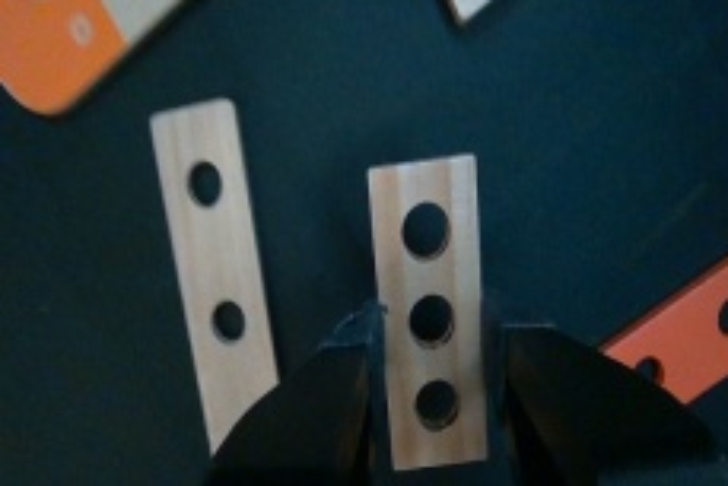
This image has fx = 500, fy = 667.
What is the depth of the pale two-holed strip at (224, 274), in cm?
17.5
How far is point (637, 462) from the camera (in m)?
0.073
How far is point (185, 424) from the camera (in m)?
0.184
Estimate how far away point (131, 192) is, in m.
0.175
